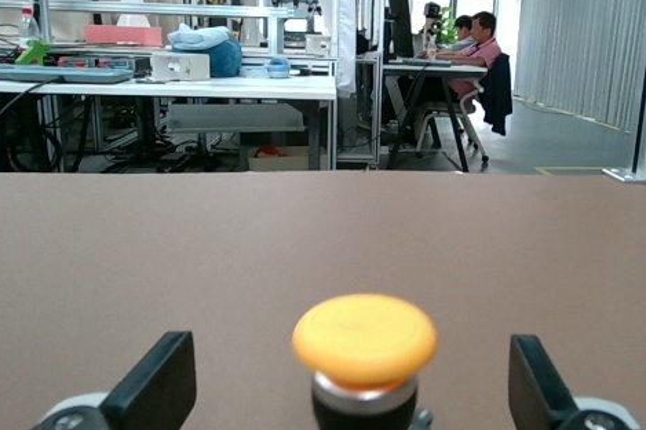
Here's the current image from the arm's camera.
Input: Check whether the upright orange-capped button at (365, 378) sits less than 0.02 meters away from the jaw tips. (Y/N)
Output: N
